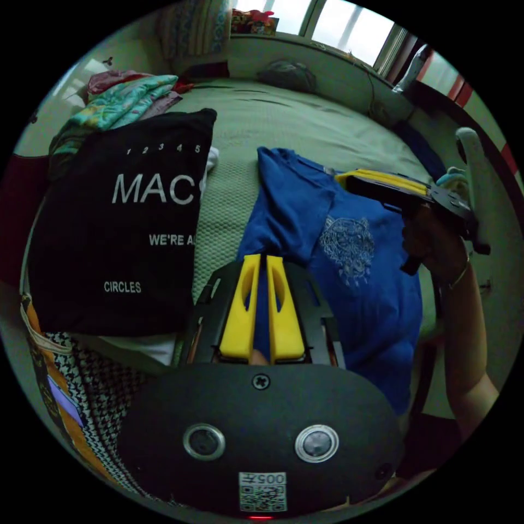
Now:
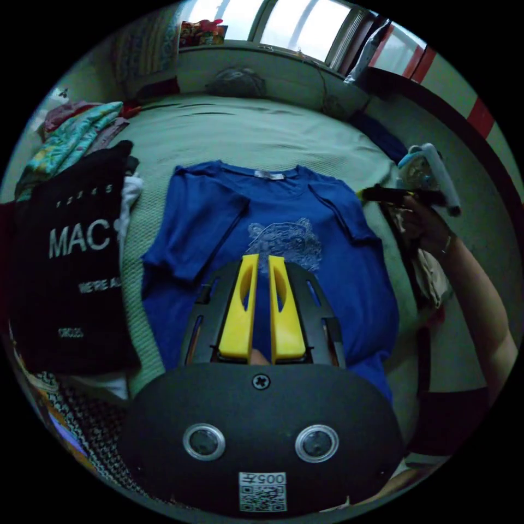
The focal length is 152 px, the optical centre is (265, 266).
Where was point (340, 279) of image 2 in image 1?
[386, 276]
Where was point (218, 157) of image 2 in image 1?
[289, 147]
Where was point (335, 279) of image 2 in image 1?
[382, 275]
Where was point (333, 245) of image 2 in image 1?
[382, 246]
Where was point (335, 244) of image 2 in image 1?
[384, 245]
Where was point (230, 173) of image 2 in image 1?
[303, 165]
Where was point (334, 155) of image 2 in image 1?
[384, 164]
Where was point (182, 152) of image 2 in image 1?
[251, 133]
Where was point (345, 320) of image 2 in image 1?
[386, 310]
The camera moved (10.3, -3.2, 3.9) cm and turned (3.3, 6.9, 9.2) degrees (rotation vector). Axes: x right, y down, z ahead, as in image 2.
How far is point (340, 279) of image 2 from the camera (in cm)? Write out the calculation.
In image 1: (386, 276)
Lens distortion: too large to triangulate
Depth: about 31.5 cm
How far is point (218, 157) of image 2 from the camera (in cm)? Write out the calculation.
In image 1: (289, 147)
Lens distortion: too large to triangulate
Depth: about 37.1 cm
